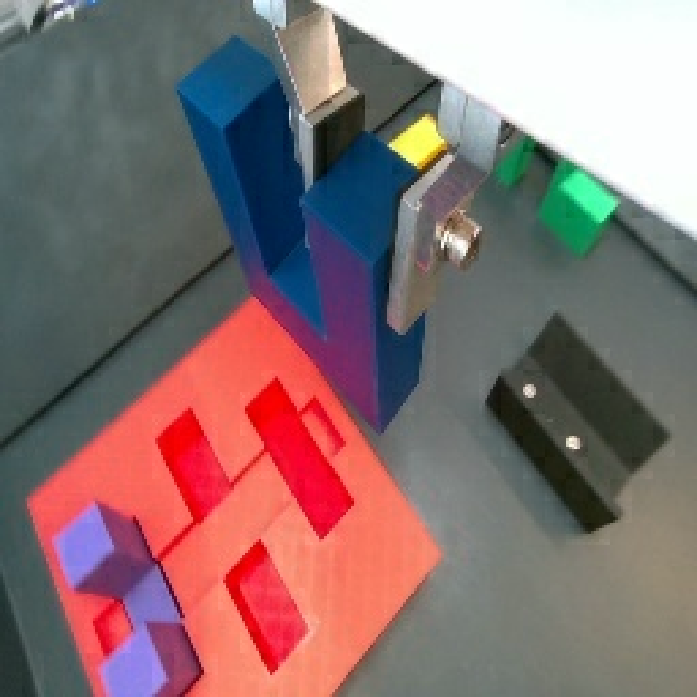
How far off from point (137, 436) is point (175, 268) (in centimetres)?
15.5

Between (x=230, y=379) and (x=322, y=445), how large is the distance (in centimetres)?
9.0

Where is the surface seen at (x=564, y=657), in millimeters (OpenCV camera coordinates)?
(176, 180, 331)

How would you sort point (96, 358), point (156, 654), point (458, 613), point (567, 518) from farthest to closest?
point (96, 358) → point (567, 518) → point (458, 613) → point (156, 654)

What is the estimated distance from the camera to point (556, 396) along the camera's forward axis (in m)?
0.398

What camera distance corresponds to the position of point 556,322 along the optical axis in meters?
0.395

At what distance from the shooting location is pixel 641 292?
442 millimetres

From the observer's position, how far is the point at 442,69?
79mm

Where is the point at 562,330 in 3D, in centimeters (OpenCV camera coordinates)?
(20.6, -1.4, 39.3)

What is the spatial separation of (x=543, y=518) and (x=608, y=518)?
52 millimetres

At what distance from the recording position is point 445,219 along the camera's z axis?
11.0cm

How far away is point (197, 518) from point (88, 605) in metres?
0.090

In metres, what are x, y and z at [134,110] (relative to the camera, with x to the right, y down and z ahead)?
(-0.198, -0.174, 0.407)

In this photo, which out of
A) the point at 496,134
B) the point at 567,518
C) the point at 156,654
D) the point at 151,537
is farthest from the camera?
the point at 567,518

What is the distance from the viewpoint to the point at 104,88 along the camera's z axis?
393mm

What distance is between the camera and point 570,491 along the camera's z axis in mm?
356

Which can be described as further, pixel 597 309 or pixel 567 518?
pixel 597 309

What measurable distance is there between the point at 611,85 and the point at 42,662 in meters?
0.453

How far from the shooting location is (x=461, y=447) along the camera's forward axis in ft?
1.286

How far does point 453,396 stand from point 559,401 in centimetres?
9.7

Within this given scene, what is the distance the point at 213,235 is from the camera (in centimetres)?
46.1

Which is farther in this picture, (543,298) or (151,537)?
(543,298)

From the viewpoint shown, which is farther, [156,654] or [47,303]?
[47,303]
